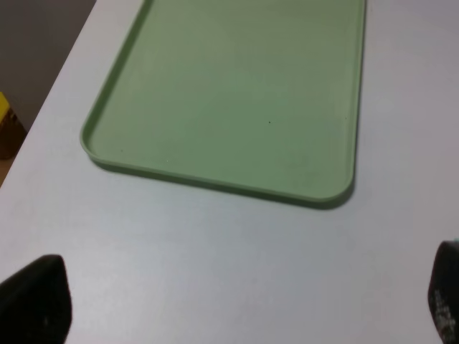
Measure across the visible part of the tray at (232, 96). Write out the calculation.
Physical size ≈ 25.7 cm
Opposite edges: (104, 85), (358, 102)
Apparent size = √((358 − 104)² + (102 − 85)²) = 255 px
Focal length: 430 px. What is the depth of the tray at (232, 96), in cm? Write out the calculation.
Depth = focal length × physical size / apparent size = 430 × 25.7 / 255 = 43.3 cm
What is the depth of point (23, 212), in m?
0.373
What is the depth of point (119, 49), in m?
0.470
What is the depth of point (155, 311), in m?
0.328
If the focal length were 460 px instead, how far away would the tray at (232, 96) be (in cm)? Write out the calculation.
Depth = focal length × physical size / apparent size = 460 × 25.7 / 255 = 46.4 cm
